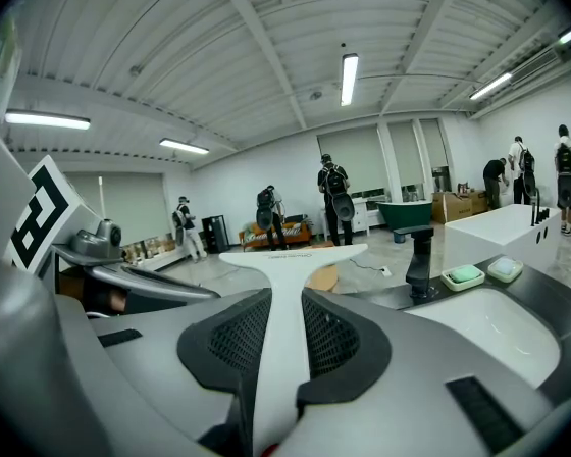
Tell me the distance between point 364,166 and the white handle located at 284,293.
Answer: 4.00 m
the white handle located at 284,293 or point 249,215 nearer to camera
Answer: The white handle located at 284,293
In this picture, how far from the camera is point 230,108?
Answer: 2.17 m
From where the camera stands, is point 330,105 or point 364,166 closer?
Answer: Point 330,105
